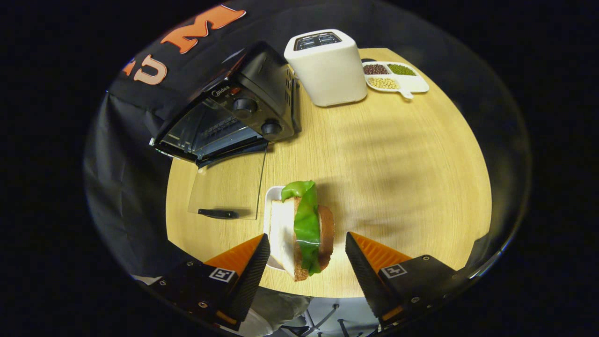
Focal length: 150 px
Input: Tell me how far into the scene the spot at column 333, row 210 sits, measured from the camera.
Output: 0.247 m
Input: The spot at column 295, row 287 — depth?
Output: 0.225 m
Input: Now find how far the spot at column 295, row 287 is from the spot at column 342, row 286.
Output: 0.095 m
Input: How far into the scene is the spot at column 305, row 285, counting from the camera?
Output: 0.221 m
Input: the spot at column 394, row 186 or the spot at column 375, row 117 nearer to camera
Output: The spot at column 394, row 186
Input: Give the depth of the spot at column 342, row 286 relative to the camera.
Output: 0.199 m
